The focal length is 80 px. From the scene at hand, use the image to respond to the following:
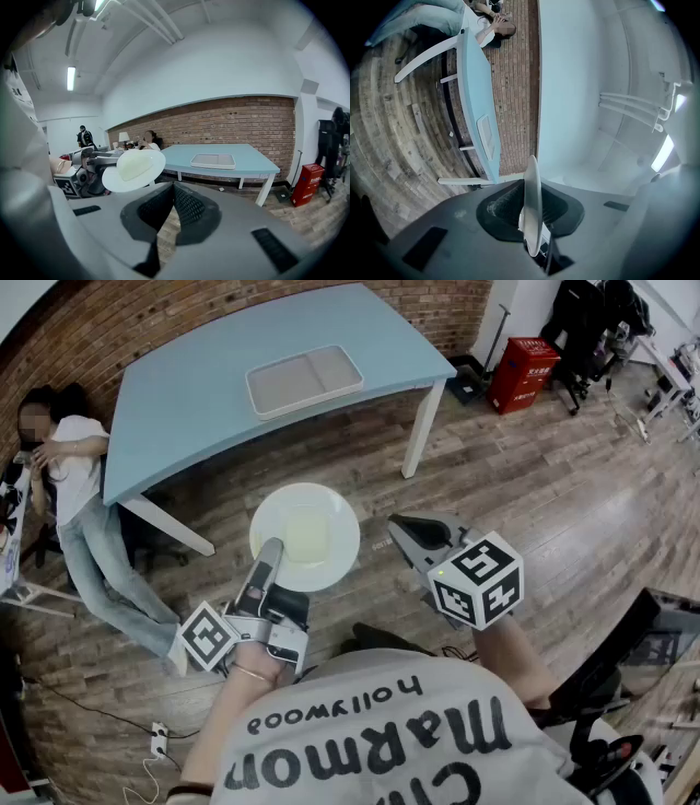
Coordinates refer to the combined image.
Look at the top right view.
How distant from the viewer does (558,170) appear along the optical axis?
2.068m

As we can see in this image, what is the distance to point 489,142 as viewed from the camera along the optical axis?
655 mm

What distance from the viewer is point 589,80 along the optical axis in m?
1.106

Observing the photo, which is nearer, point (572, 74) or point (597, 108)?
point (572, 74)

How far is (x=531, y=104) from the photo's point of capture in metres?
1.277

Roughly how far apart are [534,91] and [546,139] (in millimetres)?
858

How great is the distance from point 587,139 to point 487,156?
2218 millimetres

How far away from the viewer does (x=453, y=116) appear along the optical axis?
1027mm

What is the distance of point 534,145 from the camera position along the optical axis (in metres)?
1.675

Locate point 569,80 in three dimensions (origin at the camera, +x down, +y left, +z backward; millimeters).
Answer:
(-941, -674, -1061)

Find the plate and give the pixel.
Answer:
(533, 208)

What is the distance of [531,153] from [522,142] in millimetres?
356

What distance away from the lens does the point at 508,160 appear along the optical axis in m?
1.702

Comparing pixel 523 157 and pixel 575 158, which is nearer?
pixel 523 157

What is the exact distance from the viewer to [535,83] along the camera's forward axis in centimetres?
112.5

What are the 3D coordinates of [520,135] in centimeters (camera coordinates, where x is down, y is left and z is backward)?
(-6.3, 11.0, -149.6)

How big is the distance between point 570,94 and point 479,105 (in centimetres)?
135.7

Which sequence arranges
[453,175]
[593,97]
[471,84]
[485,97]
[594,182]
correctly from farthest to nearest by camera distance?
[594,182], [593,97], [453,175], [485,97], [471,84]
